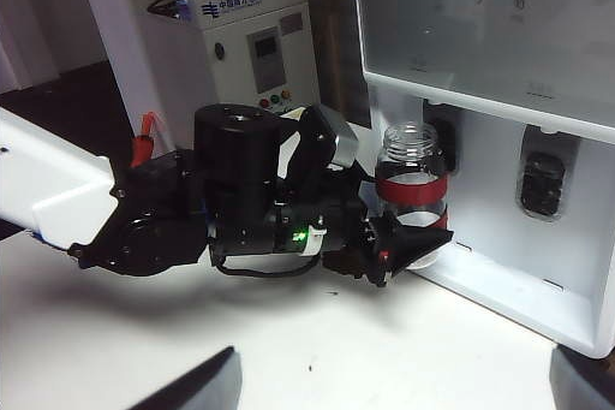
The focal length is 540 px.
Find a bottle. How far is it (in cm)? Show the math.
Location: (411, 176)
Edge pixels: (410, 123), (410, 224)
Size in pixels = 224 - 123 = 101 px
Physical size ≈ 8.7 cm
Depth = focal length * physical size / size in pixels = 540 * 8.7 / 101 = 46.5 cm
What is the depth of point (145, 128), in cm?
232.0
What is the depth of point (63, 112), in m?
3.123
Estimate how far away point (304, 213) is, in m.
0.442
